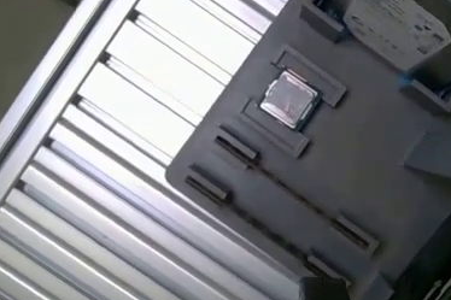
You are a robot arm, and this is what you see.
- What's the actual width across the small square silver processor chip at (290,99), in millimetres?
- roughly 35 millimetres
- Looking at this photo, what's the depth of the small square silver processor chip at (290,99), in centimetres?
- roughly 34.9 centimetres
